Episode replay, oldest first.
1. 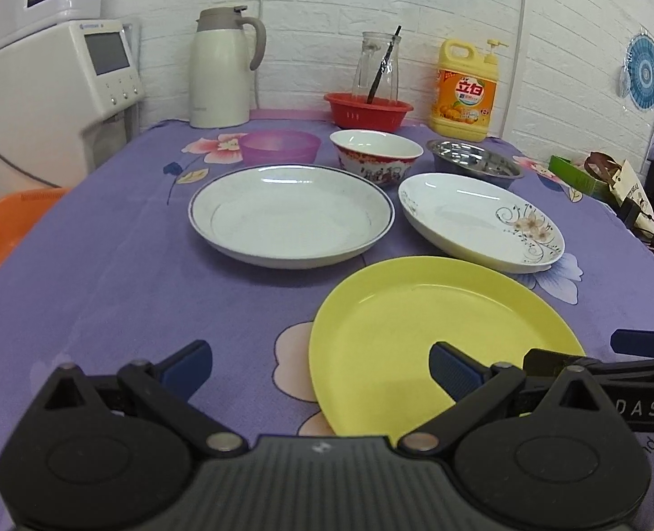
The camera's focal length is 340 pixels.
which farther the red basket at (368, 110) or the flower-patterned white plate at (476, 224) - the red basket
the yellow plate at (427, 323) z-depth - 21.1 cm
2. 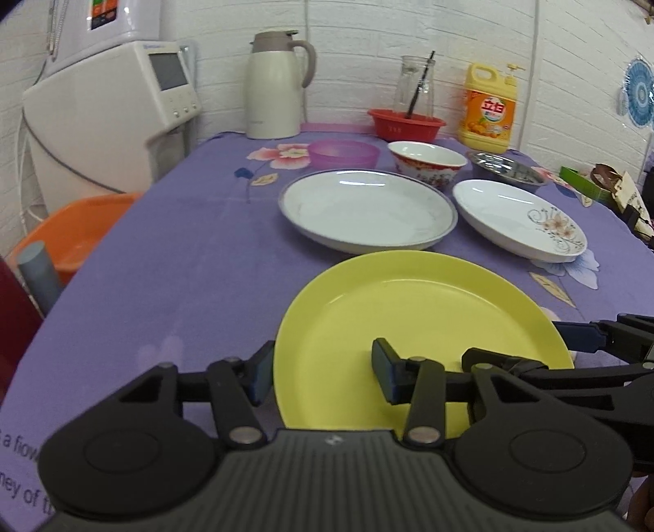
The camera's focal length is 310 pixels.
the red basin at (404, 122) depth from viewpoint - 56.5 cm
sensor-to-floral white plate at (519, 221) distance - 34.0 cm
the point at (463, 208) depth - 28.8 cm
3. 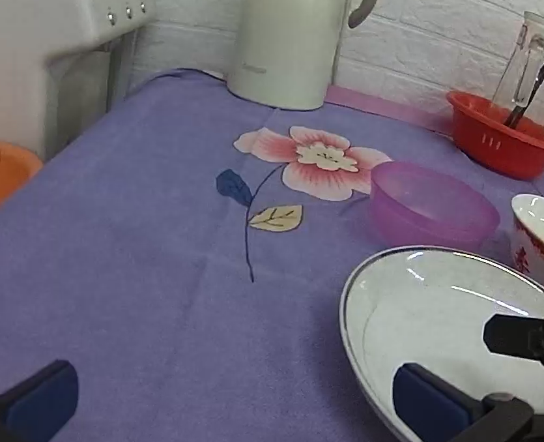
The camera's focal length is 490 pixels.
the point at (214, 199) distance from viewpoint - 34.7 cm
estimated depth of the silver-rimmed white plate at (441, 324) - 25.9 cm
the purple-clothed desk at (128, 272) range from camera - 25.9 cm
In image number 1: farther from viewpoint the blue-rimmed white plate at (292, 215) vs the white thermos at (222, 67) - the white thermos
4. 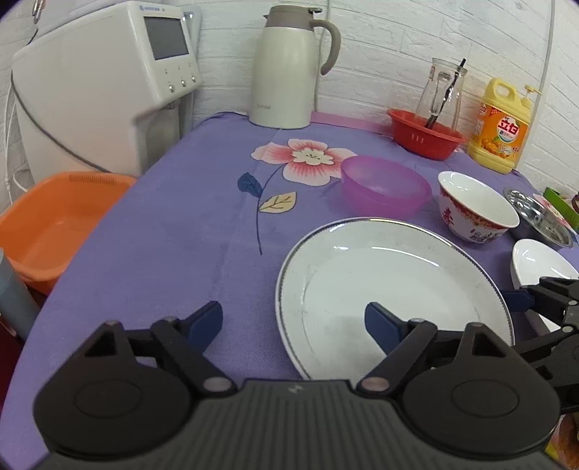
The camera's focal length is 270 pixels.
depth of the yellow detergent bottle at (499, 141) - 48.6 cm
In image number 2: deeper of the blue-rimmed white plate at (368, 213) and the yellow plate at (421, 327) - the blue-rimmed white plate
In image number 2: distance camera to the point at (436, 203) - 30.9 cm
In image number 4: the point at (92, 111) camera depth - 34.7 cm
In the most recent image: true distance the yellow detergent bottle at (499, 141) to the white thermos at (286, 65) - 52.0 cm
